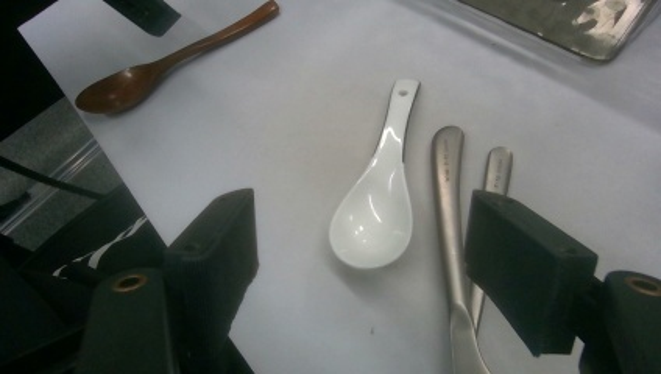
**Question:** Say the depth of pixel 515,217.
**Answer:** Estimated at 81 mm.

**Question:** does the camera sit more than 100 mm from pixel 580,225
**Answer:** yes

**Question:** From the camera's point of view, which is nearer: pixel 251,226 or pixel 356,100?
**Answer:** Pixel 251,226 sits closer.

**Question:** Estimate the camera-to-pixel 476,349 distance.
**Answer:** Estimated at 154 mm.

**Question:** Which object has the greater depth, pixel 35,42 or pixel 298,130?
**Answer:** Pixel 35,42 is deeper.

